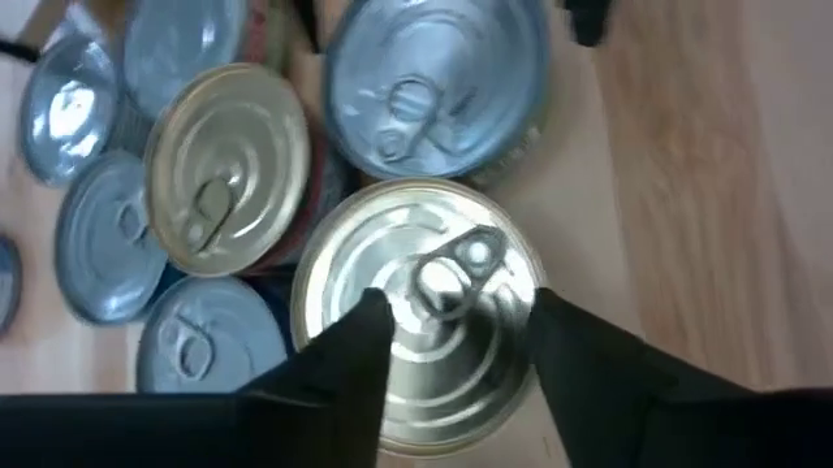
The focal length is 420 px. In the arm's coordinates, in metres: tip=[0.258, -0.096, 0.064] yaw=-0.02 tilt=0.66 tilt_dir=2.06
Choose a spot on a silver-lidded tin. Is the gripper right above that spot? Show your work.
Silver-lidded tin: at (417, 293)
Where the gripper would land: (473, 313)
Gap right in the image ≈ -0.017 m
Gap up in the image ≈ 0.007 m
Image right, in the arm's axes = (cos(yaw), sin(yaw)) = (cos(-0.02), sin(-0.02)) = (1.000, -0.020)
Image up, in the arm's axes = (-sin(yaw), cos(yaw)) = (0.020, 1.000)
Move = gap right × image right + gap up × image up = -0.017 × (1.000, -0.020) + 0.007 × (0.020, 1.000) = (-0.017, 0.007) m
Target = tip + move = (0.258, -0.096) + (-0.017, 0.007) = (0.241, -0.089) m
Distance to move = √((-0.017)² + 0.007²) = 0.018 m
Lined up (within 0.02 m)? 0.018 < 0.02, so yes
